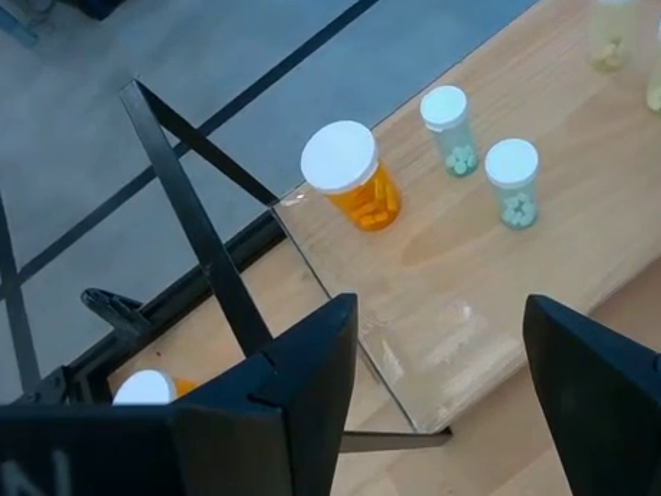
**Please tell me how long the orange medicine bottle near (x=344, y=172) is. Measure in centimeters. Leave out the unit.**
7.5

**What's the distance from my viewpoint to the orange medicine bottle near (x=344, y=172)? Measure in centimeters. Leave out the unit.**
25.7

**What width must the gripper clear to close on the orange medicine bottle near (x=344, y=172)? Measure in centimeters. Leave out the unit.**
3.9

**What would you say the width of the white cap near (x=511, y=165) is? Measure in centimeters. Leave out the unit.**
2.5

